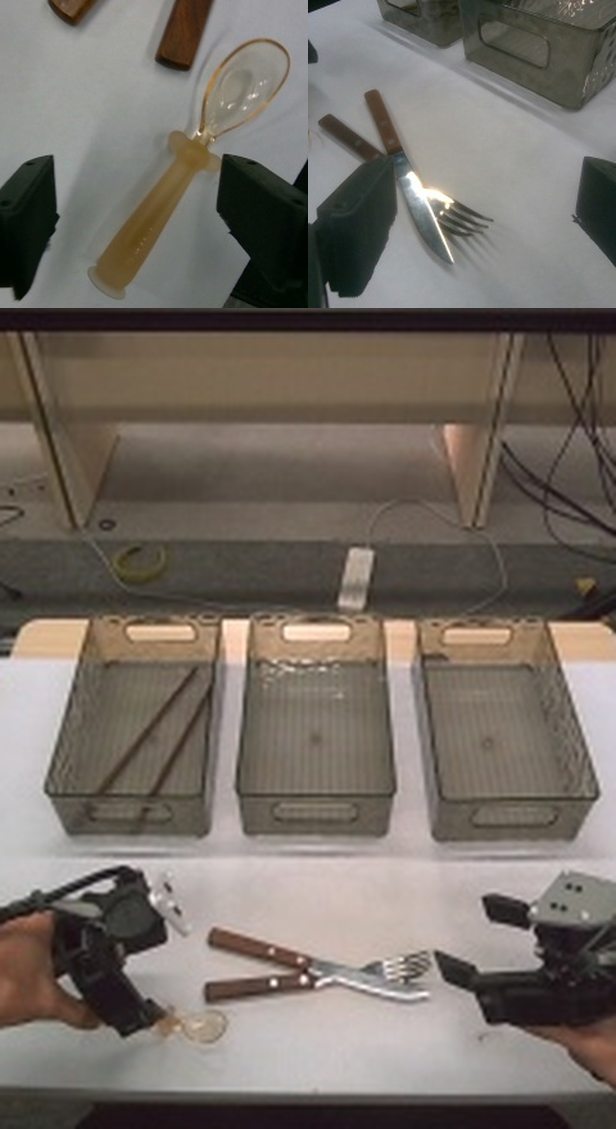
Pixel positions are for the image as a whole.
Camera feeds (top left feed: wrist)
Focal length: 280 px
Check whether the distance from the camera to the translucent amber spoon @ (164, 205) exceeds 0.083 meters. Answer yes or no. Yes.
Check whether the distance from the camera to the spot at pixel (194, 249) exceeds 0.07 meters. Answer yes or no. Yes.
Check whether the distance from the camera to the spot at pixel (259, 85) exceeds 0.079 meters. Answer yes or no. Yes.
